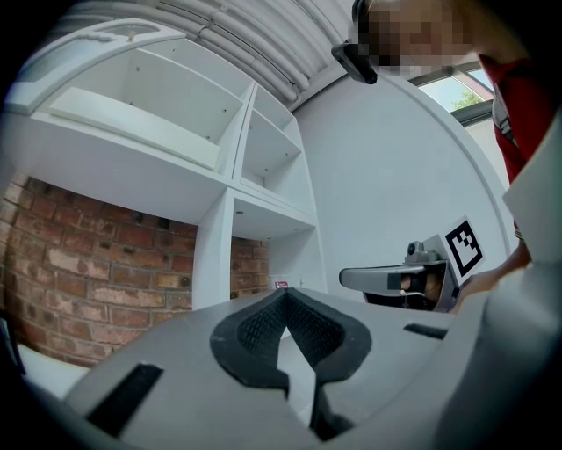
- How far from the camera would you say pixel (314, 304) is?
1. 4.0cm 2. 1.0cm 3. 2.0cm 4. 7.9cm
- 4
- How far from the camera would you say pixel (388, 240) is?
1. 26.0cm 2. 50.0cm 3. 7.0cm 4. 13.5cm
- 2
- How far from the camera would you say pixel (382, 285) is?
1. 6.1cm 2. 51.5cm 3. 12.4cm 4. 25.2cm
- 3
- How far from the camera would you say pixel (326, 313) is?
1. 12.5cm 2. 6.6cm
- 2
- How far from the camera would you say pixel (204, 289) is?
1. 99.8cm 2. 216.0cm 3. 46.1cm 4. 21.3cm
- 4
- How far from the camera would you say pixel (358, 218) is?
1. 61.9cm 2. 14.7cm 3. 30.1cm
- 1
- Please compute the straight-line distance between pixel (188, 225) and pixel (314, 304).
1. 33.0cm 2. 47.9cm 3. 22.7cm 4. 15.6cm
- 2
